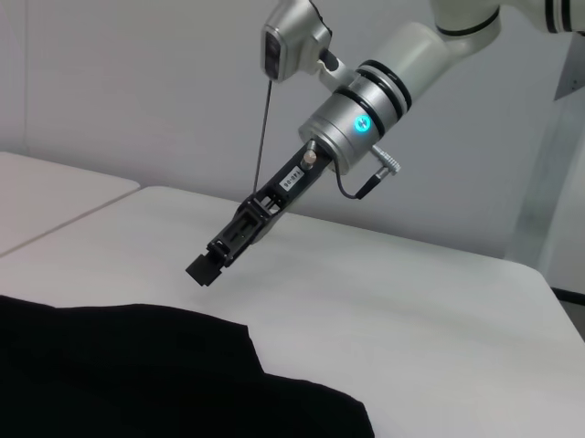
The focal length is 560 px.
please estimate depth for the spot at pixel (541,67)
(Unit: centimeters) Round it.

I'd estimate 73 cm.

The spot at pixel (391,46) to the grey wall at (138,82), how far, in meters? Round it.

It's about 0.47 m.

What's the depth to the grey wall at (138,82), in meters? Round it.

I'd estimate 0.83 m.

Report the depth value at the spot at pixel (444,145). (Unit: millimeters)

About 778 mm from the camera.

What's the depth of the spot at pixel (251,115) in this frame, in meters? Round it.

Estimated at 0.81 m.

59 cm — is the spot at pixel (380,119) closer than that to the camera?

Yep.

